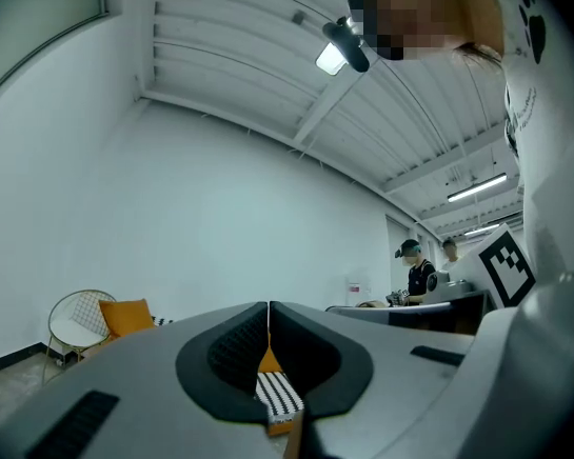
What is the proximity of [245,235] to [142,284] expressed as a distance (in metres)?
1.149

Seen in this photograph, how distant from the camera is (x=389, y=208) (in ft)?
12.027

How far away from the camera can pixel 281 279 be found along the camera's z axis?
180.2cm

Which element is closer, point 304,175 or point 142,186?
point 142,186

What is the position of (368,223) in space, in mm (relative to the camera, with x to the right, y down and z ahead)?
(1581, -108, 2979)

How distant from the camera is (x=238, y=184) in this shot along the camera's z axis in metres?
1.818

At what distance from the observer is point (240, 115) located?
1793 millimetres

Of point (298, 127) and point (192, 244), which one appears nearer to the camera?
point (192, 244)

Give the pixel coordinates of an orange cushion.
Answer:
(125, 318)

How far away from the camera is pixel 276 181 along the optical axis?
6.927 feet

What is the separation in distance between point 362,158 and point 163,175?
10.088 ft

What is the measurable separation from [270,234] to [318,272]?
840mm

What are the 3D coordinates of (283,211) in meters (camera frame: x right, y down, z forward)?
(-0.039, -0.239, 2.051)

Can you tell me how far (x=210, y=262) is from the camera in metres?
1.450

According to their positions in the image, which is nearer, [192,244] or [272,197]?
[192,244]

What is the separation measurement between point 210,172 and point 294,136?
4.321 ft

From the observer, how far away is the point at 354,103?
171.5cm

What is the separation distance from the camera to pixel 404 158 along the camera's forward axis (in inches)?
97.25
